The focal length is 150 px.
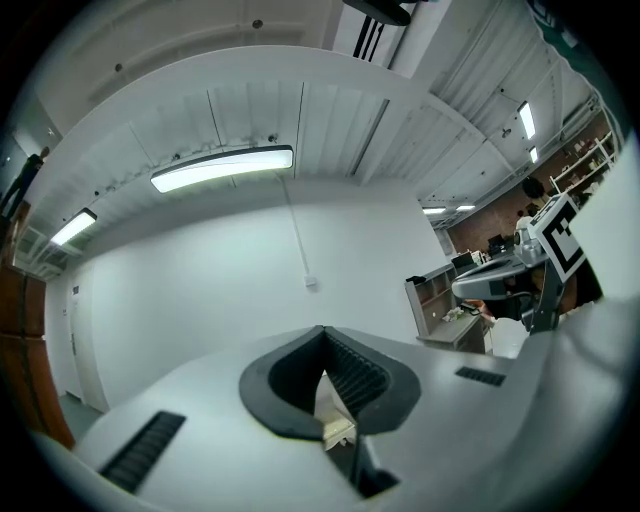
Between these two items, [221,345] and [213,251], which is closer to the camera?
[221,345]

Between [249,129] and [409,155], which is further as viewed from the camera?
[409,155]

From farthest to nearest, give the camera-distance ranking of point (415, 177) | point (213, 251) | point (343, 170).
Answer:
1. point (415, 177)
2. point (343, 170)
3. point (213, 251)

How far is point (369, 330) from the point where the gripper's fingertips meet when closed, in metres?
1.439

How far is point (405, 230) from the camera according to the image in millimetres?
1774

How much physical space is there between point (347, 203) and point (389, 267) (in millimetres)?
876

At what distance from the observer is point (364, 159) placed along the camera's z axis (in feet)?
5.365

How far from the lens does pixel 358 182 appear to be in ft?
6.142

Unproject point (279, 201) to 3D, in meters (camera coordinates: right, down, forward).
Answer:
(-0.442, -0.565, 1.548)

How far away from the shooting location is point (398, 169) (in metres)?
1.927

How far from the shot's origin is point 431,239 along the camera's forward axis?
184.0cm

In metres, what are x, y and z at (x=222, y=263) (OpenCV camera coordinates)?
(-0.893, 0.089, 1.233)

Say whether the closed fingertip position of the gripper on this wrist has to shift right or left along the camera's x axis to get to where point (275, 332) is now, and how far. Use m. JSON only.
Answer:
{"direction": "left", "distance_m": 0.384}

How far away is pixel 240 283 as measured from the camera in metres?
1.216

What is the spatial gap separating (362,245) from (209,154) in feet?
5.758

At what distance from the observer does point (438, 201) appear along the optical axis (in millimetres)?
3133

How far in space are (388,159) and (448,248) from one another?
480.4 centimetres

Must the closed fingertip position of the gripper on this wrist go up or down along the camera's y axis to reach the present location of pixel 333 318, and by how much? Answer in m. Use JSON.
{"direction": "down", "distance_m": 0.524}

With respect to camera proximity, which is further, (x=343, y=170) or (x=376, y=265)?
(x=343, y=170)

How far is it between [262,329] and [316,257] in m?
0.801

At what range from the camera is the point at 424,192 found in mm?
2674

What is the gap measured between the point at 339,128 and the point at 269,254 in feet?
4.613

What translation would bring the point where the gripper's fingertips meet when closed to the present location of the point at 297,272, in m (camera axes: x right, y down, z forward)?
(-0.217, 0.117, 1.239)

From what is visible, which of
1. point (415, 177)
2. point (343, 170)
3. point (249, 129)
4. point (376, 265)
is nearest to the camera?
point (249, 129)

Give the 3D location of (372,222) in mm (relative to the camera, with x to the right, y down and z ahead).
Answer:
(609, -368, 1696)

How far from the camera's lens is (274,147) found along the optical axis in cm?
95.2

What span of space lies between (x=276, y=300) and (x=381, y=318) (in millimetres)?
1012
